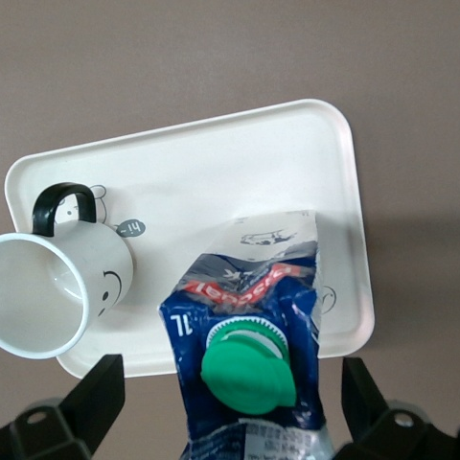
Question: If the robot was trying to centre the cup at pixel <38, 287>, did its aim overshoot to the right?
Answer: yes

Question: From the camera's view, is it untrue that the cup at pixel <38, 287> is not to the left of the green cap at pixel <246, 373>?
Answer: yes

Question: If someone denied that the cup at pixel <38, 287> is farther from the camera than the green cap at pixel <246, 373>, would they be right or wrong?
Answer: wrong

